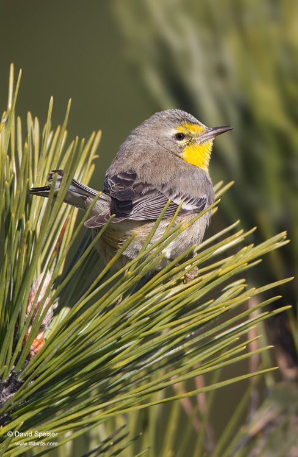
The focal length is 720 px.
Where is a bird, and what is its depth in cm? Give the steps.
Pixel: (149, 187)
Endpoints: (96, 242), (232, 127)
Size in pixels = √((232 − 96)² + (242 − 127)²) = 178 px
Physical size ≈ 6.6 cm
Depth = focal length × physical size ÷ size in pixels = 720 × 6.6 ÷ 178 = 26.7 cm
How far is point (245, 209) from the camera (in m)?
0.200
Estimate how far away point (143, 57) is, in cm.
21.6
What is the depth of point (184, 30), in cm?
21.3
